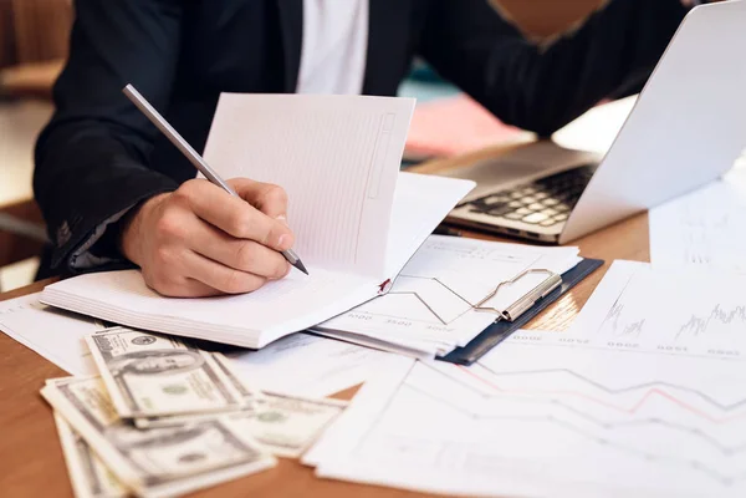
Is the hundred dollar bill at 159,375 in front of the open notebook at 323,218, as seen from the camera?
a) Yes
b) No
a
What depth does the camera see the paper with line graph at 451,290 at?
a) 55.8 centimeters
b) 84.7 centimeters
b
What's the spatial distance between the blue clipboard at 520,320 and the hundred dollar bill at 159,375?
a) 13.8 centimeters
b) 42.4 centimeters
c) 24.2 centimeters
c
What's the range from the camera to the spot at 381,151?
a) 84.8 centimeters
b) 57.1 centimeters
a
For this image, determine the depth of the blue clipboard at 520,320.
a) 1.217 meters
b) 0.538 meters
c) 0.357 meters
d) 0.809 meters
d
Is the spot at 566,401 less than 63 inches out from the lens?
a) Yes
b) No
a
